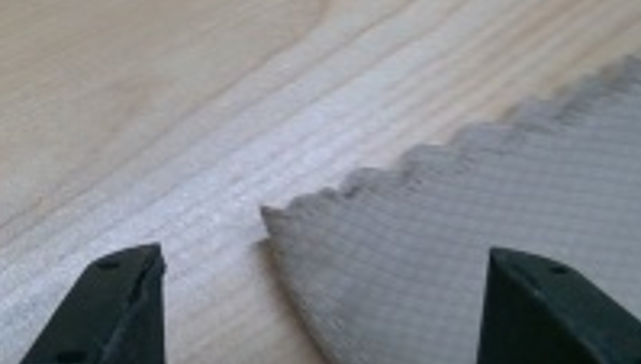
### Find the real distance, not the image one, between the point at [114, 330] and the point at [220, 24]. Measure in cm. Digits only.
10

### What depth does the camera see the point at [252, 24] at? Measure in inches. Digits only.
6

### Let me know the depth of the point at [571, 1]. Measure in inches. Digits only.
7

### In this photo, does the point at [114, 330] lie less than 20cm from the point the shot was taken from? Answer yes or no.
Yes.

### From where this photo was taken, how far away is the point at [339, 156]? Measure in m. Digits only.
0.15

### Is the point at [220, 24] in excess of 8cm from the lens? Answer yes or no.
Yes.

